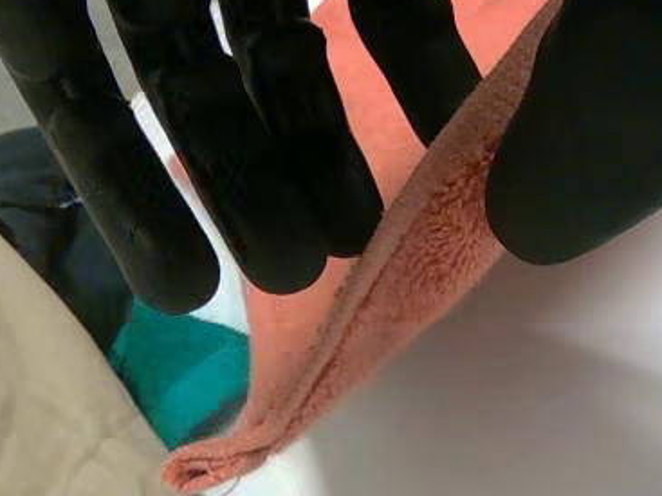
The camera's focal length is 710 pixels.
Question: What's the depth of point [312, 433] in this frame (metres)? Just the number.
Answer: 0.230

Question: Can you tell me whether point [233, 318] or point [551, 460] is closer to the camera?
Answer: point [551, 460]

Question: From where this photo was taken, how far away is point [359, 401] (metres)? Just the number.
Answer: 0.227

